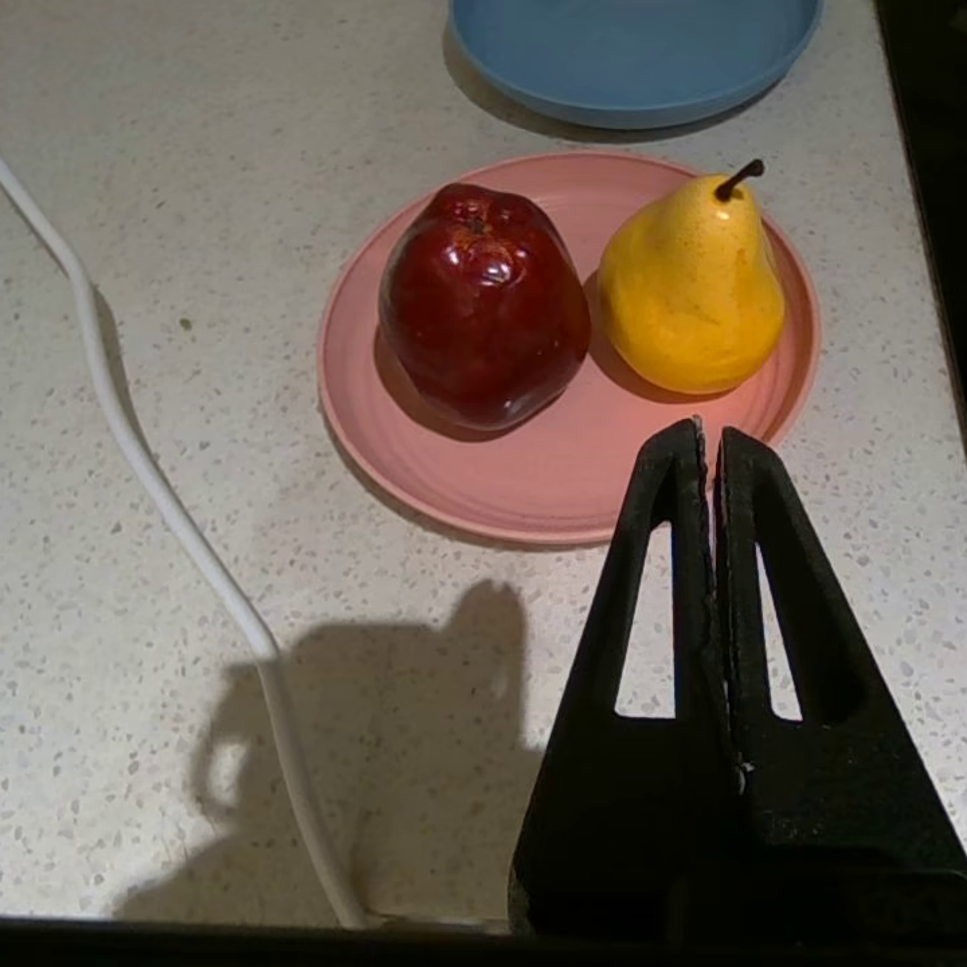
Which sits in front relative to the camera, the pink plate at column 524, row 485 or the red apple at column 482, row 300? The red apple
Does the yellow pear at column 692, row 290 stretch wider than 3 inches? No
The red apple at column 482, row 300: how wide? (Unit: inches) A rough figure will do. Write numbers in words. Three inches
